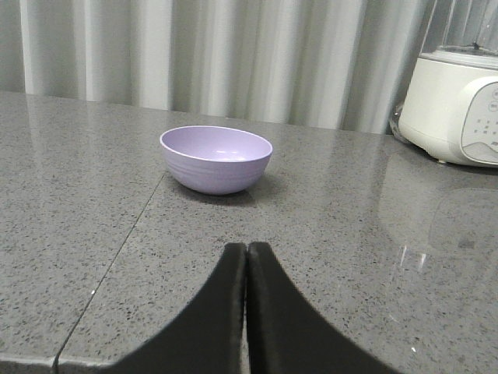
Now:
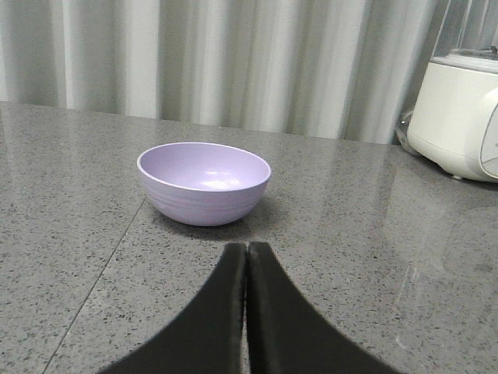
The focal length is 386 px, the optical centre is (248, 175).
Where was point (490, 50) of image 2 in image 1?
[472, 46]
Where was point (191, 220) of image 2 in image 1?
[205, 187]
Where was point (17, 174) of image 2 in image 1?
[53, 153]
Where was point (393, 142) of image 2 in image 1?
[386, 132]
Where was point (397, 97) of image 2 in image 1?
[390, 91]
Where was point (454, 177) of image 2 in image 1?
[439, 161]
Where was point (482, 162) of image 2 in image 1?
[463, 147]
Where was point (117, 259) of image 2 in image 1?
[145, 216]
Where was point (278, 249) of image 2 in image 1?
[278, 213]
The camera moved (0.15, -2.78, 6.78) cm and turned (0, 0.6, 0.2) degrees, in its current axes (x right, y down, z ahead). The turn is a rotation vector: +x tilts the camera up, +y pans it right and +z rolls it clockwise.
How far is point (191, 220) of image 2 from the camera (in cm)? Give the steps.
Same point in image 1: (205, 187)
Lens distortion: small
With the camera's turn undone = (205, 187) rotated by (0, -0.6, -0.2) degrees = (201, 187)
Parallax in y = 187 - 220 = -33 px
Pixels from centre = 187 - 175 = 12 px
Depth = (focal length × move down - pixels from centre × move ahead) / parallax = (386 × (-2.78) - 12 × 6.78) / (-33) = (-1073.08 - 81.36) / (-33) = -1154.44 / (-33) = 35.0 cm
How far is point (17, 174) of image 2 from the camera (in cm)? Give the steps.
Same point in image 1: (53, 153)
Lens distortion: small
With the camera's turn undone = (53, 153) rotated by (0, -0.6, -0.2) degrees = (48, 154)
Parallax in x = 48 - 17 = 31 px
Pixels from centre = 48 - 248 = -200 px
Depth = (focal length × move right - pixels from centre × move ahead) / parallax = (386 × 0.15 - (-200) × 6.78) / 31 = (57.9 - (-1356)) / 31 = 1413.9 / 31 = 45.6 cm
